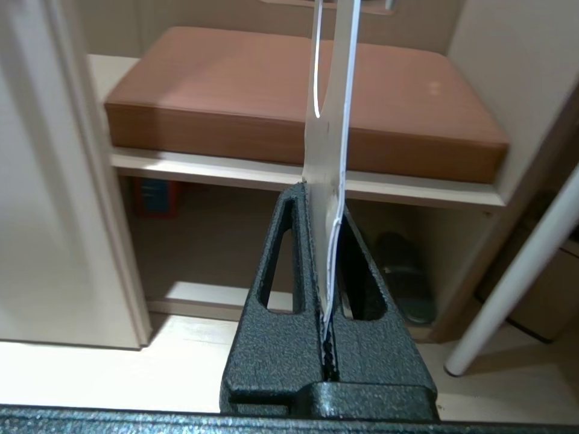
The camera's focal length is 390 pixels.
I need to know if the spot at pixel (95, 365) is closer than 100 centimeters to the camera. yep
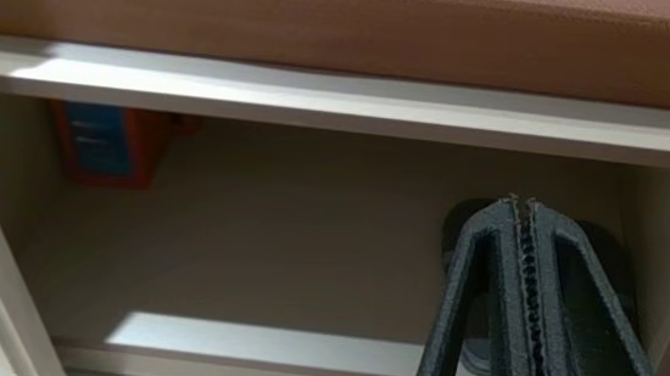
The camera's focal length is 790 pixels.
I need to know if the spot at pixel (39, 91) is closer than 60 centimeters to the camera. nope
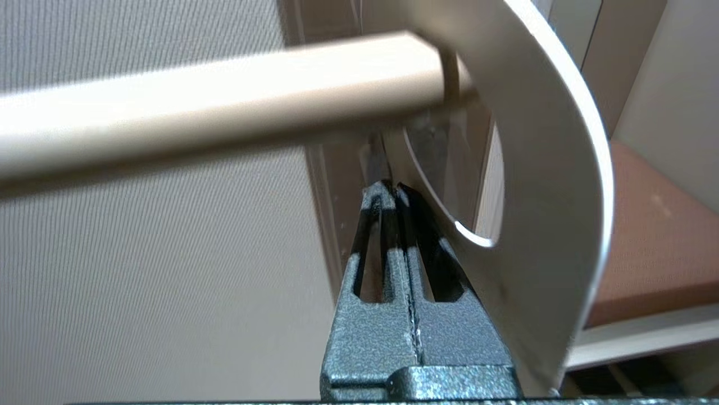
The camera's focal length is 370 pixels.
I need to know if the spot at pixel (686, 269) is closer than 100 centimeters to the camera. yep
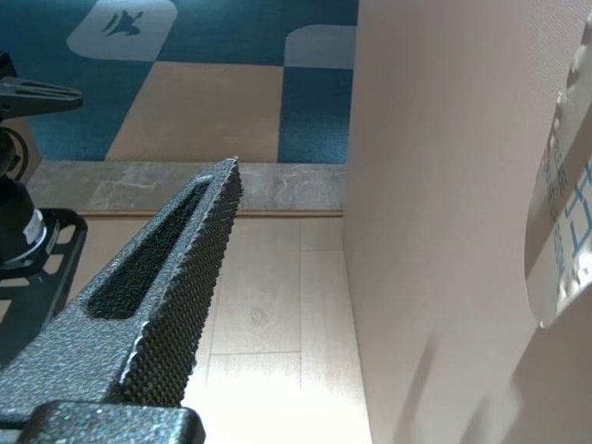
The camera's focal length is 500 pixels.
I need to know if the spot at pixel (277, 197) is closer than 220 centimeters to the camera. yep
